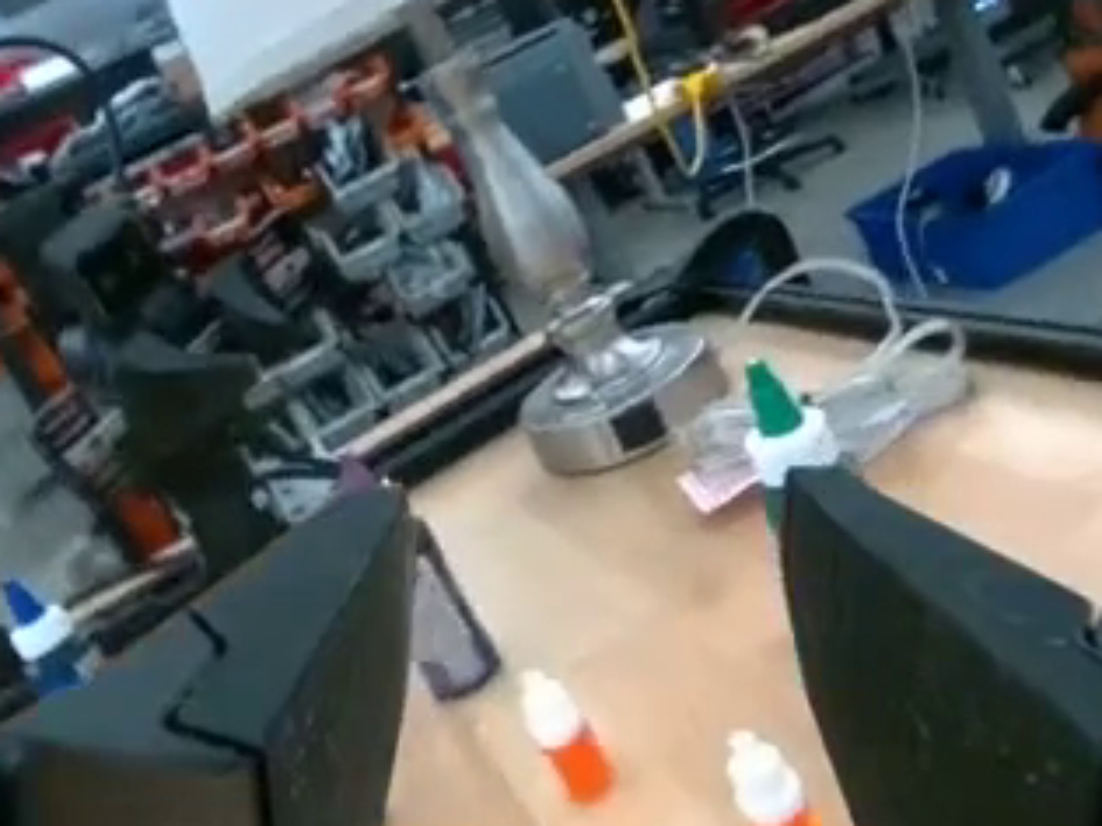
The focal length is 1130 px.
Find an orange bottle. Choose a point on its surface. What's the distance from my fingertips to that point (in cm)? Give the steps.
Where the fingertips would meet: at (602, 508), depth: about 10.9 cm
Orange bottle: at (561, 729), depth: about 38.8 cm
Forward = object depth - fingertip depth = 38.8 - 10.9 = 27.9 cm
Right of the fingertips: about 1.3 cm
Down from the fingertips: about 12.4 cm
Distance = sqrt(forward^2 + right^2 + down^2) = sqrt(27.9^2 + 1.3^2 + 12.4^2) = 30.6 cm
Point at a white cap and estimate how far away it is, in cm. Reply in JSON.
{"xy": [771, 789], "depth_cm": 31.2}
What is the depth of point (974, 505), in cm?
44.4
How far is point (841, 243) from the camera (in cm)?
302.2
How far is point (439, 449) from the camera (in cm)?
77.8
